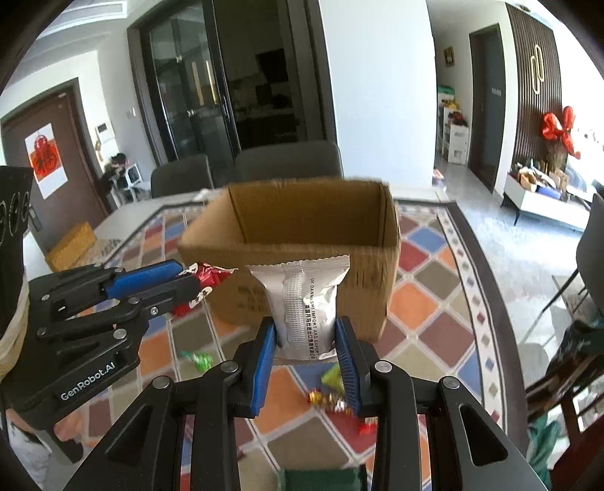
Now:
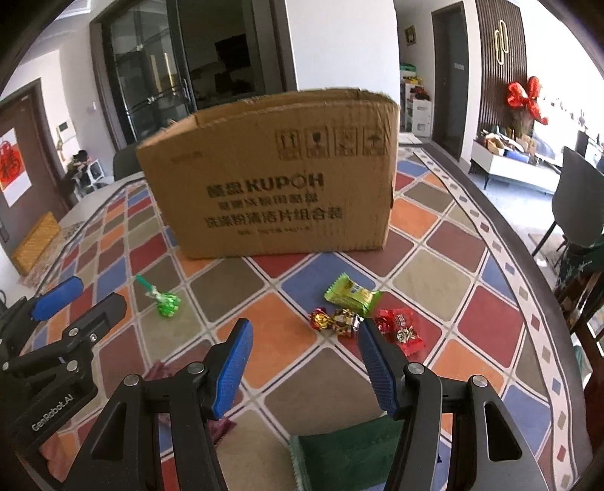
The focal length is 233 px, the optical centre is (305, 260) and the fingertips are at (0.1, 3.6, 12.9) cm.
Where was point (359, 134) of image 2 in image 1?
[359, 274]
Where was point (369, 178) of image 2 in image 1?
[367, 302]
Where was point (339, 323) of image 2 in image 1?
[327, 401]
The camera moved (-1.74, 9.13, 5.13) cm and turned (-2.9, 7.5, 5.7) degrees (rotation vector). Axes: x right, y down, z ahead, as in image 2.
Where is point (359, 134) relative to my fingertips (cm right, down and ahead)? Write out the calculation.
Same point in image 1: (359, 274)
Lens distortion: too large to triangulate
Depth ≈ 14.9 cm
Right of the camera ≈ 3.9 cm
Down from the camera ≈ -9.1 cm
From the fingertips = (right, down, depth) - fingertips = (3.9, -9.1, 14.9) - (0.1, 3.6, 12.9) = (3.8, -12.7, 2.0) cm
Is that point where the fingertips would close? no
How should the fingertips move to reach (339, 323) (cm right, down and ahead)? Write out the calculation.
Same point in image 1: (327, 401)
Lens distortion: too large to triangulate
Depth ≈ 16.8 cm
Right of the camera ≈ 2.5 cm
Down from the camera ≈ 4.7 cm
From the fingertips = (right, down, depth) - fingertips = (2.5, 4.7, 16.8) - (0.1, 3.6, 12.9) = (2.4, 1.1, 3.9) cm
Is that point where the fingertips would close? no
